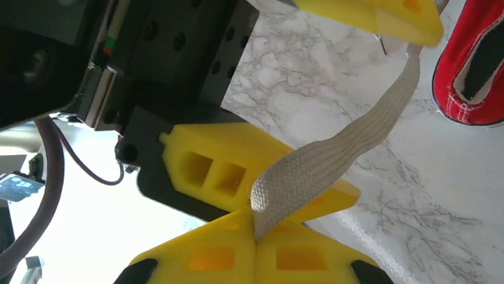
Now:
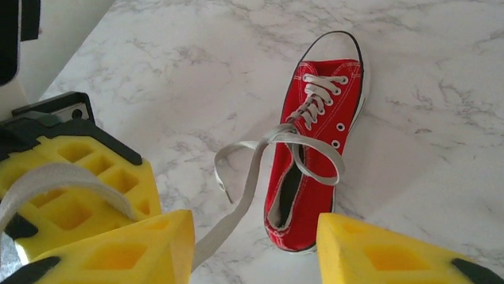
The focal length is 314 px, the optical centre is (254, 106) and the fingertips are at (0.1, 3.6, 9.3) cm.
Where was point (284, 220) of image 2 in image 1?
[472, 91]
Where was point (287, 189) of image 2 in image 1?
[485, 54]
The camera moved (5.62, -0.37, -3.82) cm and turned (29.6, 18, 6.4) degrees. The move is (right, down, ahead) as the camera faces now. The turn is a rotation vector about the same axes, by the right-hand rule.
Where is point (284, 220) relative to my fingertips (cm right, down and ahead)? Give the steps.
Match in image 1: (472, 91)
Lens distortion: small
Corrected for the turn = (472, 91) rotated by (-29.6, -18, -6.4) degrees = (366, 236)
Disparity in x = 366 - 284 = 82 px
Pixels from centre = 366 - 254 = 112 px
Depth = (focal length × move right - pixels from centre × move ahead) / disparity = (314 × 5.62 - 112 × (-3.82)) / 82 = (1764.68 - (-427.84)) / 82 = 2192.52 / 82 = 26.7 cm
Right of the camera = (x - centre x) × depth / focal length = (284 - 254) × 26.7 / 314 = 2.6 cm
Down from the camera = (y - centre y) × depth / focal length = (220 - 106) × 26.7 / 314 = 9.7 cm
From the fingertips = (right, down, depth) - fingertips = (2.6, 9.7, 26.7) - (0.1, 3.6, 9.3) = (2.5, 6.1, 17.4) cm
Is that point where the fingertips would close? no
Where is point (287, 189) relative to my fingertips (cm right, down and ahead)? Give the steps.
Match in image 1: (485, 54)
Lens distortion: small
Corrected for the turn = (485, 54) rotated by (-29.6, -18, -6.4) degrees = (364, 200)
Disparity in x = 364 - 287 = 77 px
Pixels from centre = 364 - 254 = 110 px
Depth = (focal length × move right - pixels from centre × move ahead) / disparity = (314 × 5.62 - 110 × (-3.82)) / 77 = (1764.68 - (-420.2)) / 77 = 2184.88 / 77 = 28.4 cm
Right of the camera = (x - centre x) × depth / focal length = (287 - 254) × 28.4 / 314 = 3.0 cm
Down from the camera = (y - centre y) × depth / focal length = (189 - 106) × 28.4 / 314 = 7.5 cm
From the fingertips = (right, down, depth) - fingertips = (3.0, 7.5, 28.4) - (0.1, 3.6, 9.3) = (2.9, 3.9, 19.1) cm
Is that point where the fingertips would close? no
